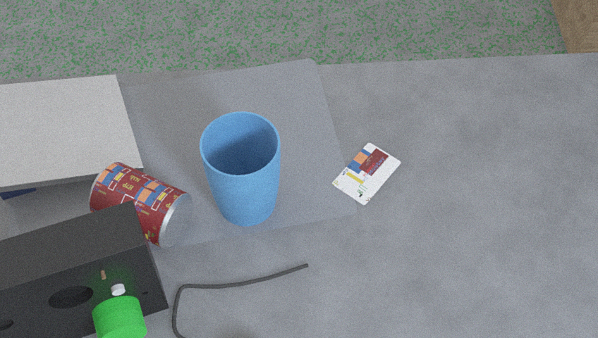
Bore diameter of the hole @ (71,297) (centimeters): 4.7
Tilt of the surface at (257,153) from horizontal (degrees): 85
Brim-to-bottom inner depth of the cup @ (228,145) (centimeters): 12.5
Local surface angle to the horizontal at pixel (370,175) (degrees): 0
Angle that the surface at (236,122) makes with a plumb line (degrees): 1
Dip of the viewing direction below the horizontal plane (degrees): 57
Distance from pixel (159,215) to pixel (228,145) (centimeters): 12.5
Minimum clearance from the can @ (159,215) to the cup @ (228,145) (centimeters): 2.5
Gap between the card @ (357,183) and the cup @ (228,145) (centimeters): 7.7
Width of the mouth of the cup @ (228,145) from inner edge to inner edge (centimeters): 8.8
